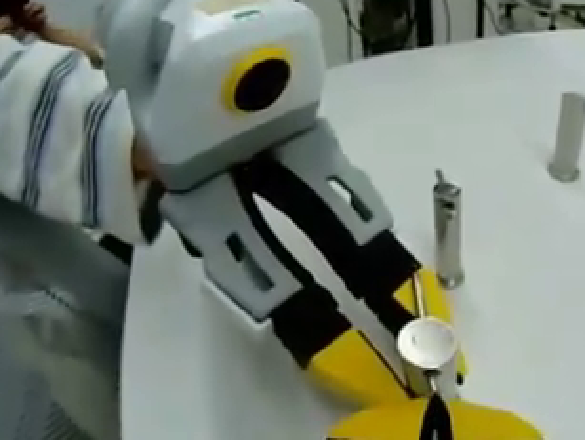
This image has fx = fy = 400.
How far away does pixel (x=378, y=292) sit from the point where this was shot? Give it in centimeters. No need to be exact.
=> Around 15 cm
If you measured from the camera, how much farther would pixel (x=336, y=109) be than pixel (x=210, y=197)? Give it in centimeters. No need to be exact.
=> Around 25 cm
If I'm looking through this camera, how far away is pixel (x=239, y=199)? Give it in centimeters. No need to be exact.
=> Around 16 cm
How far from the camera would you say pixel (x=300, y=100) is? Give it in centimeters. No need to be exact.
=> Around 15 cm
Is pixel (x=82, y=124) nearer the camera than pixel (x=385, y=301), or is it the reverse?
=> Pixel (x=385, y=301)
